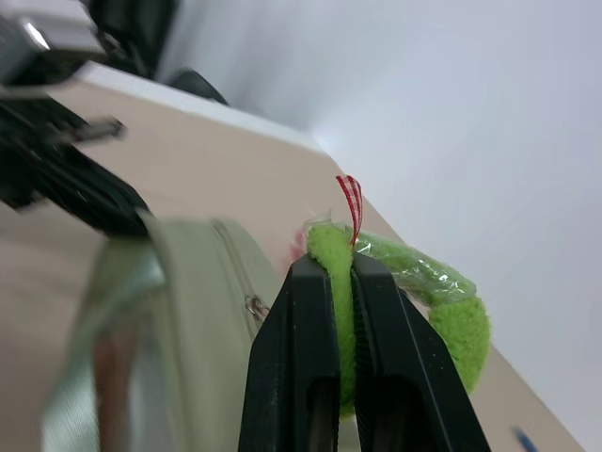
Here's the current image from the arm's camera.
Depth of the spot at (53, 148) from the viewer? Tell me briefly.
Depth: 18.2 cm.

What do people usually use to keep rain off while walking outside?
An umbrella or raincoat

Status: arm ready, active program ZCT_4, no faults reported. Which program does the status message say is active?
The active program is ZCT_4.

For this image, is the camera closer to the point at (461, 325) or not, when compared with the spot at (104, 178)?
Yes

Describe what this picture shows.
A black gripper pinches a fuzzy bright green item with a red and white ribbon and some clear plastic, beside a pale pouch-like object, with a tan surface and a pale wall behind.

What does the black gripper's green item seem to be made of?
It seems to be made of soft, fuzzy fabric, with some clear plastic around part of it.

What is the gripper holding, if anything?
A fuzzy green item

